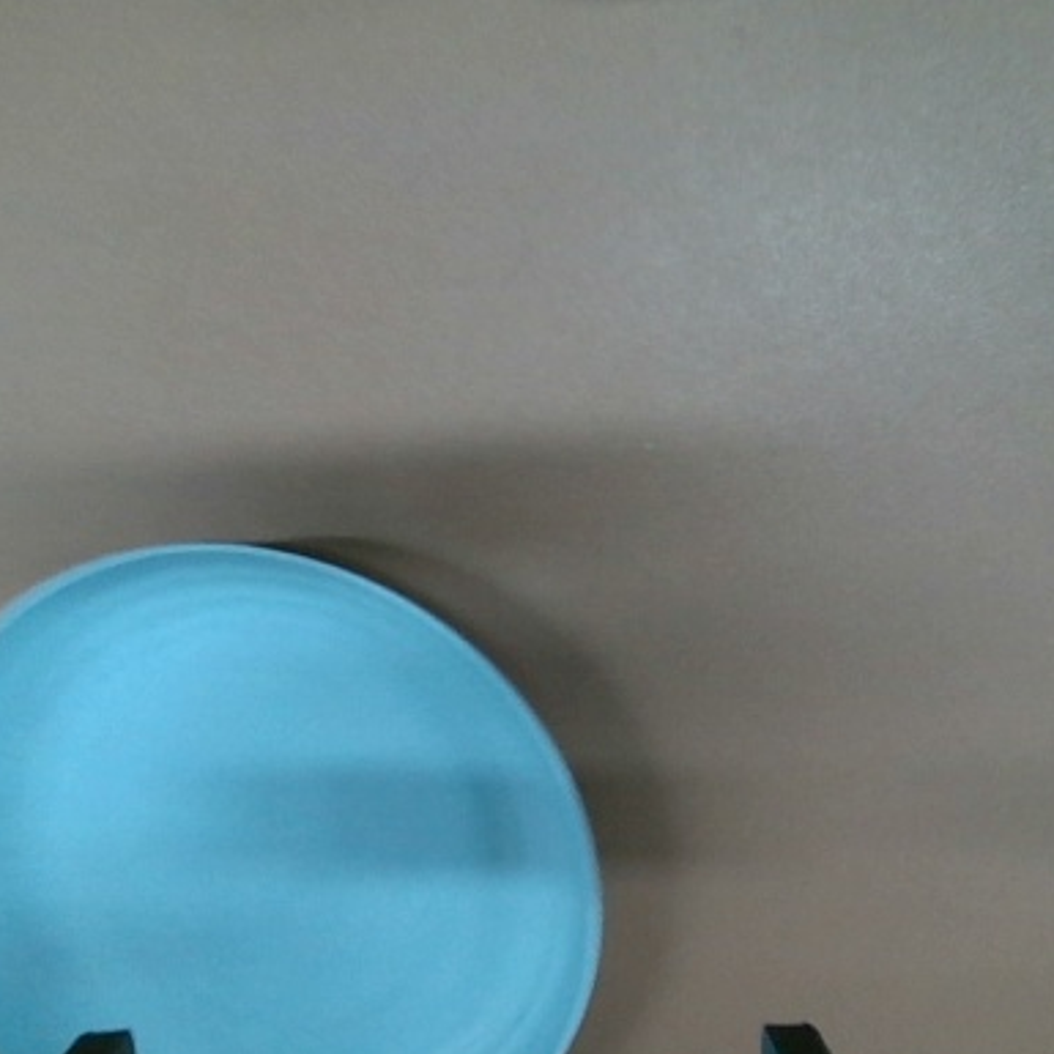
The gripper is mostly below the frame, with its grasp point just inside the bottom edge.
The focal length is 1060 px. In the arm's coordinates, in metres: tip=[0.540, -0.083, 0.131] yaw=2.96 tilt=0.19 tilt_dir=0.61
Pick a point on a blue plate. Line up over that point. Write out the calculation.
Blue plate: pixel (245, 871)
Going straight down, the gripper lands at: (542, 757)
Gap right in the picture ≈ -0.091 m
Gap up in the picture ≈ -0.042 m
Picture right, in the arm's axes = (cos(yaw), sin(yaw)) = (cos(2.96), sin(2.96)) = (-0.984, 0.181)
Picture up, in the arm's axes = (-sin(yaw), cos(yaw)) = (-0.181, -0.984)
Move = gap right * picture right + gap up * picture up = -0.091 * (-0.984, 0.181) + (-0.042) * (-0.181, -0.984) = (0.097, 0.025) m
Goal = tip + move = (0.540, -0.083) + (0.097, 0.025) = (0.637, -0.058) m
Distance to move = sqrt(0.097^2 + 0.025^2) = 0.100 m
Lined up to begin with (within 0.02 m)? 0.100 >= 0.02, so no
